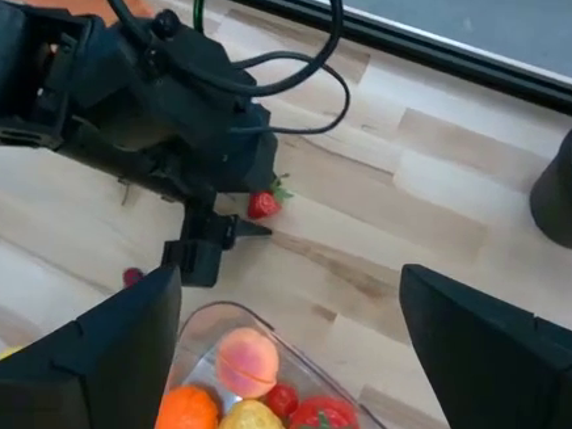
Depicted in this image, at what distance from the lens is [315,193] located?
1.375 ft

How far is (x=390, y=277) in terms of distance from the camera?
0.394 m

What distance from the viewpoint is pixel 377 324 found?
0.382 meters

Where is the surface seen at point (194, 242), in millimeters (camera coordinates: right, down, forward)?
(-67, 20, 311)

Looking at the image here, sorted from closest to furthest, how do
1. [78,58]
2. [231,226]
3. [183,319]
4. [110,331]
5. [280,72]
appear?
[110,331] → [78,58] → [231,226] → [183,319] → [280,72]

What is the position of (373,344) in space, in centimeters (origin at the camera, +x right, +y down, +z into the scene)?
(7.5, 11.3, 37.8)

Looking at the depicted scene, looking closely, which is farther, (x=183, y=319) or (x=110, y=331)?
(x=183, y=319)

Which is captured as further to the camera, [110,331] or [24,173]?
[24,173]

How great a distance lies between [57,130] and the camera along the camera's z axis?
219 mm

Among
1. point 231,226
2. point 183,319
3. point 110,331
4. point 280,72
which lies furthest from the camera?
point 280,72

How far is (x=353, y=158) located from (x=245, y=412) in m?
0.251

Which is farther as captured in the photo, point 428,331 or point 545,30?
point 545,30

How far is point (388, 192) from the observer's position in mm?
417

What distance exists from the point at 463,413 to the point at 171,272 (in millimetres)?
67

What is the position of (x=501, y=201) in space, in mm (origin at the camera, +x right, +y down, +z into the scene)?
(202, -12, 410)

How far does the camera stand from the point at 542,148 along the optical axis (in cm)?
42.4

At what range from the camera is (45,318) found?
392 mm

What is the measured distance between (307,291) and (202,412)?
0.134 m

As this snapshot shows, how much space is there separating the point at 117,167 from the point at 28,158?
23.2cm

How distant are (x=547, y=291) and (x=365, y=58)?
286 mm

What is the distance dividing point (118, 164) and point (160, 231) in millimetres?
142

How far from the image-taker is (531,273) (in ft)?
1.281

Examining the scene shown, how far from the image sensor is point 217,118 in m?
0.232
